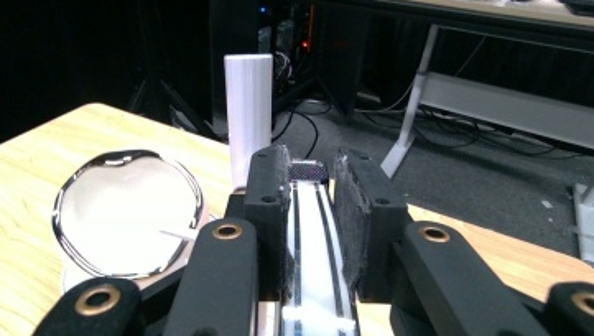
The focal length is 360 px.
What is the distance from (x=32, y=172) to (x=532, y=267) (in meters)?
0.640

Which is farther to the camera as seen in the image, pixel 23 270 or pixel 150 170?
pixel 23 270

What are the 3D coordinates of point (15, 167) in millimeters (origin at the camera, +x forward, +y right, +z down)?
(487, -402, -1)

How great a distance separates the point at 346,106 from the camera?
1.718 m

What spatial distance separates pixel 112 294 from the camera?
59mm

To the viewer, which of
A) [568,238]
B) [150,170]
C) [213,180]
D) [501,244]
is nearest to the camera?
[150,170]

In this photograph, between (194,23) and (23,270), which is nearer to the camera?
(23,270)

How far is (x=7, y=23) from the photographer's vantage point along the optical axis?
922 millimetres

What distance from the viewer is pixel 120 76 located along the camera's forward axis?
1345 millimetres

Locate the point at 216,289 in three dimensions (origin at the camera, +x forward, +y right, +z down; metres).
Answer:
(0.058, -0.013, 0.020)

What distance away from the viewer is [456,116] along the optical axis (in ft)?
6.296

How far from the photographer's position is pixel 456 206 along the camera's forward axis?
1410mm

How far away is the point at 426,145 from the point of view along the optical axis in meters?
1.746

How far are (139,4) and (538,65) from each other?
163.1 cm

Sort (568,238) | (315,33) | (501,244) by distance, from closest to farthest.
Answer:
(501,244)
(568,238)
(315,33)

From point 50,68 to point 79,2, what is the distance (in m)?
0.230

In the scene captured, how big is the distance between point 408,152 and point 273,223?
1701 mm

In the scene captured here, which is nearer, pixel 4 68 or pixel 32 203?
pixel 32 203

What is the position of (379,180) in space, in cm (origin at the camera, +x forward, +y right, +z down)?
(9.0, 2.0, 0.3)

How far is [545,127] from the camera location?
140.2cm

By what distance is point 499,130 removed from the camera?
1848 mm

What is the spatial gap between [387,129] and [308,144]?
1.442ft

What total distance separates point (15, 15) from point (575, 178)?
213.6 centimetres
